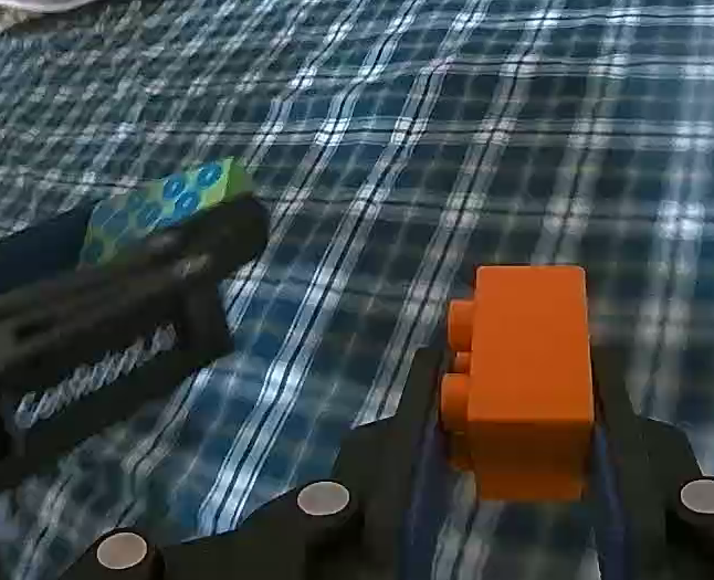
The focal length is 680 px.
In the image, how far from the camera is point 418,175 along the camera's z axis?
0.26m

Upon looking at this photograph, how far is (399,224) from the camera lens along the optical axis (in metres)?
0.24

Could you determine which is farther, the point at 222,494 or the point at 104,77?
the point at 104,77

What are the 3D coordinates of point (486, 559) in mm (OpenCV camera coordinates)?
(30, 71, 165)

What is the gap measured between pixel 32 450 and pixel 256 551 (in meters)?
0.05

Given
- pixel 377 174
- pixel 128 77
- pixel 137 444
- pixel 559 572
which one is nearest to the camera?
pixel 559 572

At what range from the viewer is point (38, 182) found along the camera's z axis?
384mm

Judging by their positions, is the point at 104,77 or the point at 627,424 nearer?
the point at 627,424

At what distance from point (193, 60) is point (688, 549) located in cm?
39.1

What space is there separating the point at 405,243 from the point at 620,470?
16.1 centimetres

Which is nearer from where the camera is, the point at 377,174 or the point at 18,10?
the point at 377,174

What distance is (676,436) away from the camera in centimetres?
8.8

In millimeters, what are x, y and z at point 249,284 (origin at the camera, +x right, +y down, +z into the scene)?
(-41, -1, 258)

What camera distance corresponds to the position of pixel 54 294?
12.5 cm

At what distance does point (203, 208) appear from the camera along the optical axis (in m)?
0.19

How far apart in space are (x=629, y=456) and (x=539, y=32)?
244 mm

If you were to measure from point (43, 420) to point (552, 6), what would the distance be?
11.15 inches

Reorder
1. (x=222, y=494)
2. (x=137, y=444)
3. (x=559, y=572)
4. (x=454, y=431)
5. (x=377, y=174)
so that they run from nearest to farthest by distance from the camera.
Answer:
(x=454, y=431) < (x=559, y=572) < (x=222, y=494) < (x=137, y=444) < (x=377, y=174)

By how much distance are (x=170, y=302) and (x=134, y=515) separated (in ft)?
0.42

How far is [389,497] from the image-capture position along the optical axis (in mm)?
85

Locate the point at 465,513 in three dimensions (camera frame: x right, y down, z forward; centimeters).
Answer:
(2.7, 6.0, 17.5)

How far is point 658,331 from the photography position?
0.18 meters

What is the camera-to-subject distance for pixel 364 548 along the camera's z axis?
0.260 ft
